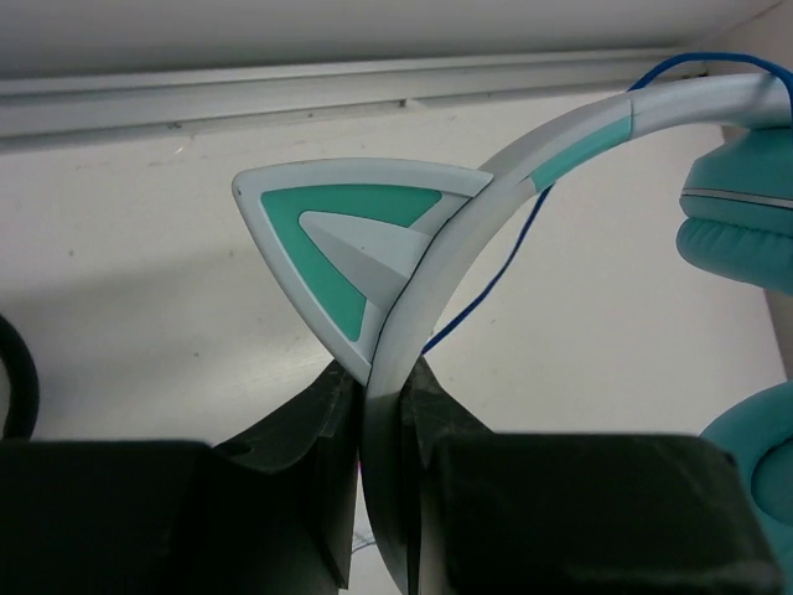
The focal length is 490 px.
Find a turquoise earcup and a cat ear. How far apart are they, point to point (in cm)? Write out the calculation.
Turquoise earcup: at (742, 223), depth ≈ 11.6 cm
Cat ear: at (332, 248), depth ≈ 10.4 cm
Difference in the image plane ≈ 9.8 cm
Depth difference = 11.6 − 10.4 = 1.2 cm
Distance = √(difference in the image plane² + depth difference²) = √(9.8² + 1.2²) = 9.9 cm
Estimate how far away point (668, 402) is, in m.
0.57
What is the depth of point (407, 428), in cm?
8.7
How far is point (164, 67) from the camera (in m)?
0.39
